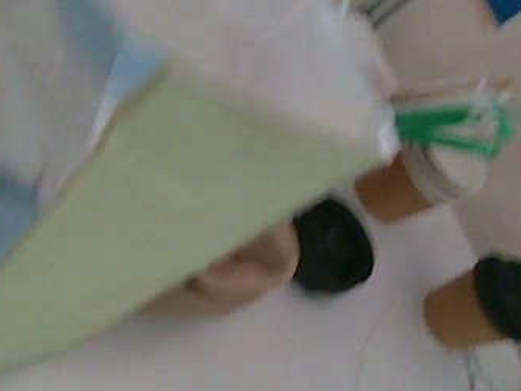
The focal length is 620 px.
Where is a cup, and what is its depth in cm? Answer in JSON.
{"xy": [485, 307], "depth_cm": 57.0}
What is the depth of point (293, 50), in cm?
20.6
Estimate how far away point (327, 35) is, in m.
0.227
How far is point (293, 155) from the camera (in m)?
0.212
